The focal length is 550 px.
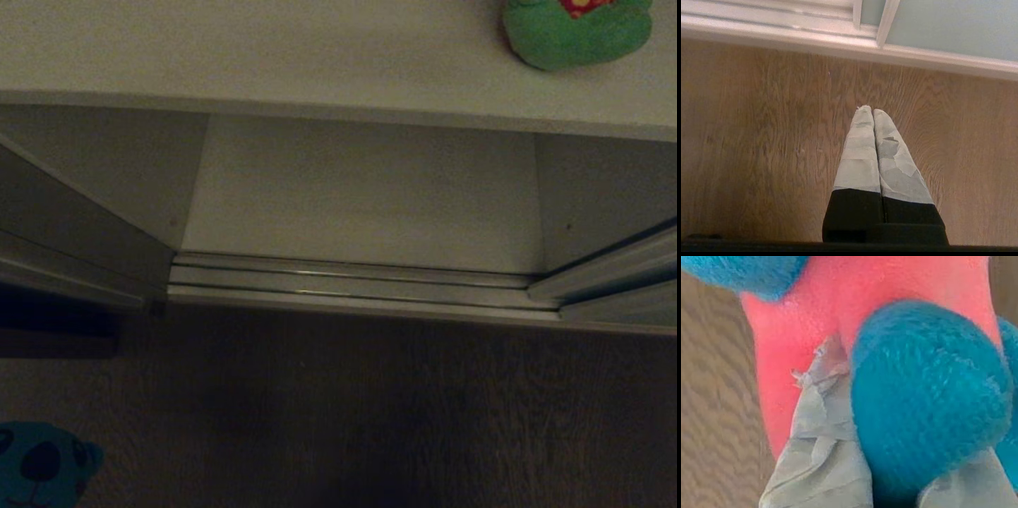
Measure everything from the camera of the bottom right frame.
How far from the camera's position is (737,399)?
1.925 feet

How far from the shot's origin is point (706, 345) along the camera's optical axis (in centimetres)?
58.4

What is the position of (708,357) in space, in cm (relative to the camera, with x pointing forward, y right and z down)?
(58.4, -15.3, -2.6)

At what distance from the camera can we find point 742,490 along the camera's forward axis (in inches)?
23.34

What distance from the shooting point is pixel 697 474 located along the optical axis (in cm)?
59.3

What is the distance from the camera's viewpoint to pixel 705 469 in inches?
23.31

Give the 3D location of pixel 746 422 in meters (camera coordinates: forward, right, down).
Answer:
(0.587, -0.112, 0.044)

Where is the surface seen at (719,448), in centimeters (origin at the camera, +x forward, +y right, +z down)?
(59.0, -14.3, 7.2)

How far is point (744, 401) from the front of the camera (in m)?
0.59

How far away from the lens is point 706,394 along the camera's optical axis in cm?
58.7

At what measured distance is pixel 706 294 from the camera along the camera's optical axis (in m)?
0.58

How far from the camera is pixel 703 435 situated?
59.0 cm
